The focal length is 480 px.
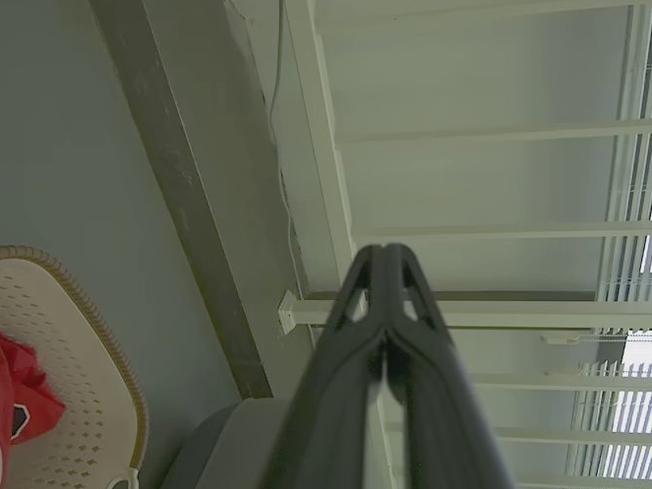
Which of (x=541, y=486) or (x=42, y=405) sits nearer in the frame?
(x=42, y=405)

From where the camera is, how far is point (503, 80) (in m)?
0.829

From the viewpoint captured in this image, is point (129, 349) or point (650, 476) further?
point (650, 476)

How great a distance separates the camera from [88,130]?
64.1cm

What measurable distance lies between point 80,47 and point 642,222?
2.999 feet

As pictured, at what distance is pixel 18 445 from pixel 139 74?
0.479 m

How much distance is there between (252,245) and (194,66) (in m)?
0.337

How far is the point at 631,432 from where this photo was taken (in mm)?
1090

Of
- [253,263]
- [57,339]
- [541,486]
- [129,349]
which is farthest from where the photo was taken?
[541,486]

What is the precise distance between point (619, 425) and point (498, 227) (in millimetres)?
654

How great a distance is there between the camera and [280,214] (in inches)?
42.21

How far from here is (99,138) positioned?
0.660 m

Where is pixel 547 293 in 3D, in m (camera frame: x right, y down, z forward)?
(0.499, 0.111, 1.049)

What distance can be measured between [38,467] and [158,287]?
0.317 m

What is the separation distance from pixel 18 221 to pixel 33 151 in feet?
0.275

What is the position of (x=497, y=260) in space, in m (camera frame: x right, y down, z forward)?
(0.375, 0.034, 1.027)

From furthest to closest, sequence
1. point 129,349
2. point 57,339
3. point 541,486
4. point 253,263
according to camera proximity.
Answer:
point 541,486 > point 253,263 > point 129,349 > point 57,339

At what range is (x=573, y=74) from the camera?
0.790 m

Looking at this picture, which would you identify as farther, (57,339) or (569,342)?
(569,342)

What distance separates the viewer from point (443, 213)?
97.7cm

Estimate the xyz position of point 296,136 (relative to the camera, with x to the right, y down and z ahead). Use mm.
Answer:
(-62, -234, 1041)

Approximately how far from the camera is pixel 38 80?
0.568m

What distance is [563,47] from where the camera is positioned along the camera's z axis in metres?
0.775
